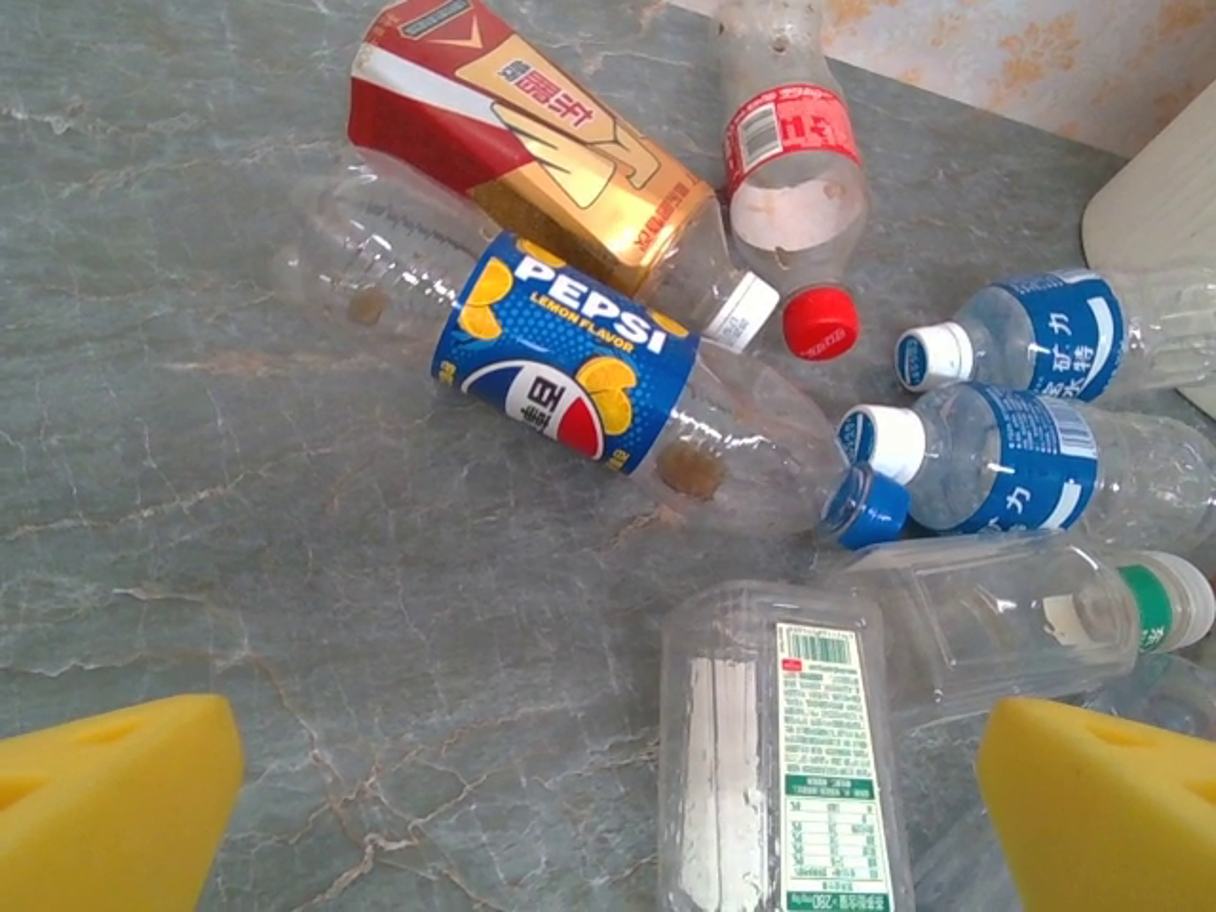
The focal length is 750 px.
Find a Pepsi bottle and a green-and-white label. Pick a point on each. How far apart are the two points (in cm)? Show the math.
Pepsi bottle: at (572, 371), depth ~ 23.7 cm
Green-and-white label: at (829, 753), depth ~ 19.6 cm
Offset in the image plane ~ 12.6 cm
Depth offset = 23.7 - 19.6 = 4.1 cm
Distance = sqrt(offset in the image plane**2 + depth offset**2) = sqrt(12.6**2 + 4.1**2) = 13.3 cm
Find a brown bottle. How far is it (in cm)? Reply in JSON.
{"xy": [523, 154], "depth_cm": 26.9}
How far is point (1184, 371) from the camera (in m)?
0.351
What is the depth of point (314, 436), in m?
0.255
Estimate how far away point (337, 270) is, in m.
0.236
